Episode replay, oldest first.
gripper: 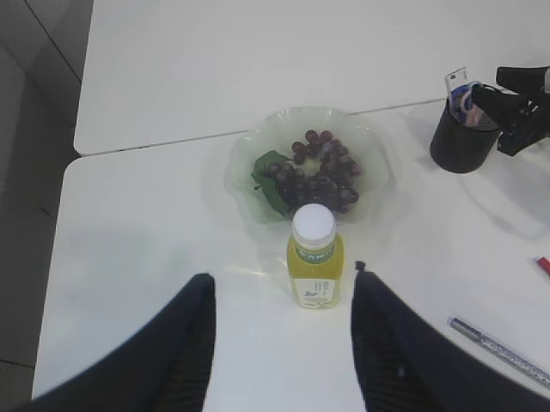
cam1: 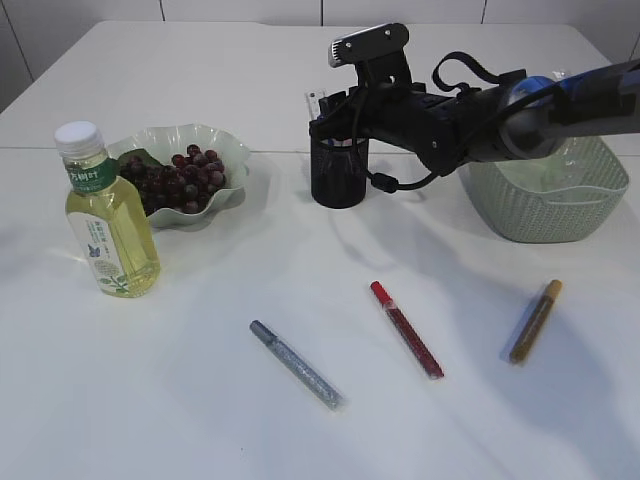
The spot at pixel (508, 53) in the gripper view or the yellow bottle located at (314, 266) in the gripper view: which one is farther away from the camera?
The spot at pixel (508, 53) in the gripper view is more distant.
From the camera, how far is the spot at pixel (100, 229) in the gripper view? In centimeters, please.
65 centimeters from the camera.
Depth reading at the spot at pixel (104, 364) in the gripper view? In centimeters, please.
It's 7 centimeters away.
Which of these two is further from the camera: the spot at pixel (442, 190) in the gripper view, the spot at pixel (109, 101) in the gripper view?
I'd go with the spot at pixel (109, 101) in the gripper view.
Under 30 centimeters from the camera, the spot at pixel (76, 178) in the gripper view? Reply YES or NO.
NO
